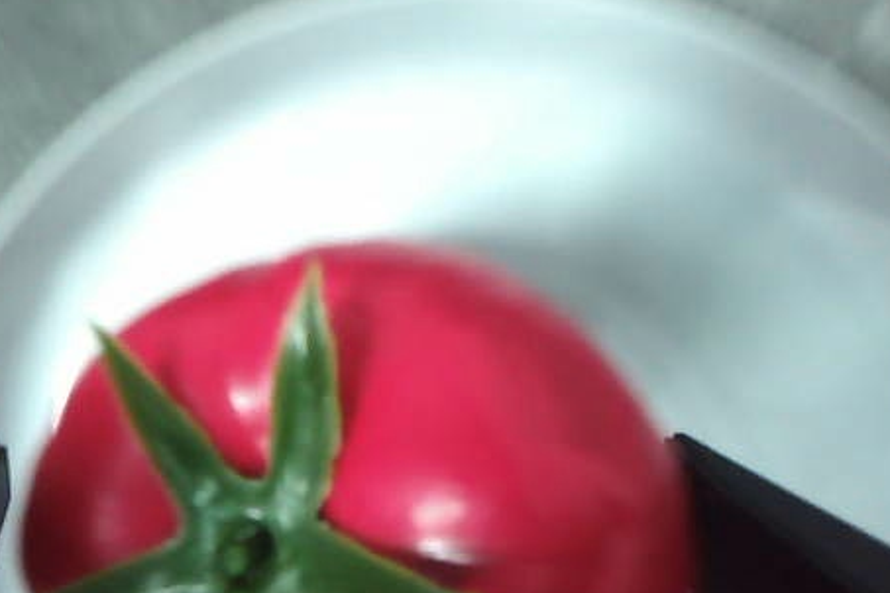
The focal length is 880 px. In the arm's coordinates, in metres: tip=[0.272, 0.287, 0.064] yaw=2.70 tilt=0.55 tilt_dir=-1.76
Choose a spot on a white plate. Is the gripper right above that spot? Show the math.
White plate: at (731, 215)
Spot straight below the gripper: (340, 465)
Offset right in the picture ≈ 0.061 m
Offset up in the picture ≈ 0.041 m
Picture right, in the arm's axes = (cos(yaw), sin(yaw)) = (cos(2.70), sin(2.70)) = (-0.904, 0.427)
Picture up, in the arm's axes = (-sin(yaw), cos(yaw)) = (-0.427, -0.904)
Move = offset right × picture right + offset up × picture up = 0.061 × (-0.904, 0.427) + 0.041 × (-0.427, -0.904) = (-0.073, -0.011) m
New position = tip + move = (0.272, 0.287) + (-0.073, -0.011) = (0.199, 0.276) m
Distance to move = √((-0.073)² + (-0.011)²) = 0.074 m
Lined up (within 0.02 m)? 0.074 ≥ 0.02, so no
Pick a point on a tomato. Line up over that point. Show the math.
Tomato: at (503, 470)
Spot straight below the gripper: (340, 465)
Offset right in the picture ≈ 0.020 m
Offset up in the picture ≈ 0.003 m
Picture right, in the arm's axes = (cos(yaw), sin(yaw)) = (cos(2.70), sin(2.70)) = (-0.904, 0.427)
Picture up, in the arm's axes = (-sin(yaw), cos(yaw)) = (-0.427, -0.904)
Move = offset right × picture right + offset up × picture up = 0.020 × (-0.904, 0.427) + 0.003 × (-0.427, -0.904) = (-0.019, 0.006) m
New position = tip + move = (0.272, 0.287) + (-0.019, 0.006) = (0.253, 0.293) m
Distance to move = √((-0.019)² + 0.006²) = 0.01992 m
Already lined up (within 0.02 m)? 0.01992 < 0.02, so yes
